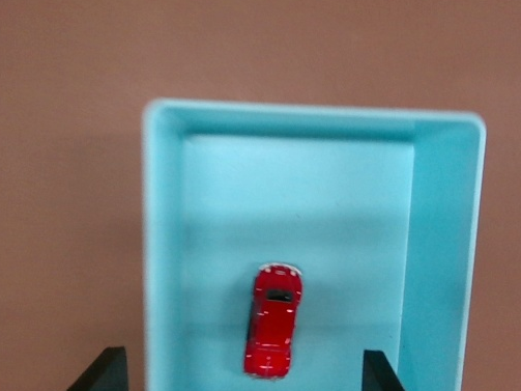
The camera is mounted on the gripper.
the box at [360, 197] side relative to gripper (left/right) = Right.
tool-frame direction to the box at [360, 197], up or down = Up.
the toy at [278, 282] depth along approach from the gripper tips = 0.204 m.
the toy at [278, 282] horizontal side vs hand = Right.
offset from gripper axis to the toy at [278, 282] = Right: 0.016 m, down: 0.027 m.
